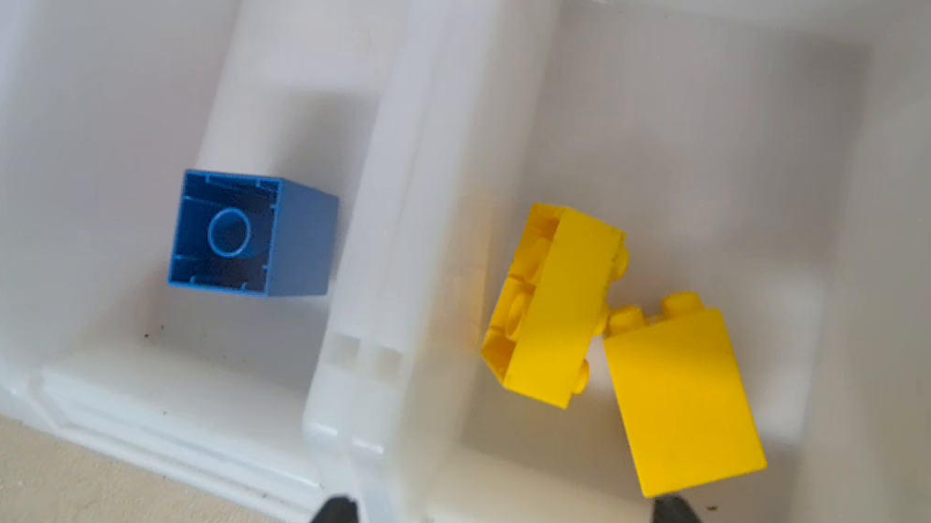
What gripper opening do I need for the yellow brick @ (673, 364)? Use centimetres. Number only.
3.2
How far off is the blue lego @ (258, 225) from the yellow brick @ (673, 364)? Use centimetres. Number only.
12.4
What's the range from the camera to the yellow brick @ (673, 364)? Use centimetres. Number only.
16.5
